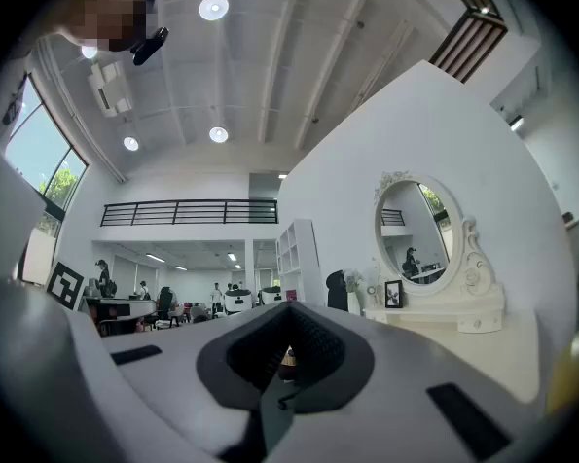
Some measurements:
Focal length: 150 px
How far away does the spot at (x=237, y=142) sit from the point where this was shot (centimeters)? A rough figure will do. Approx. 539 cm.
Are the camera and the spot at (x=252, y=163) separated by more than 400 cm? Yes.
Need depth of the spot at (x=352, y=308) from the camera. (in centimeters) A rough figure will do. Approx. 86 cm.
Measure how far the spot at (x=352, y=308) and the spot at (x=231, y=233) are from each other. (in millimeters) Approx. 3778 mm.
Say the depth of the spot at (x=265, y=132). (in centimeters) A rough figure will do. Approx. 499 cm.
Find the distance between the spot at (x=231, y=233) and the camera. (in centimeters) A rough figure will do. Approx. 399 cm.
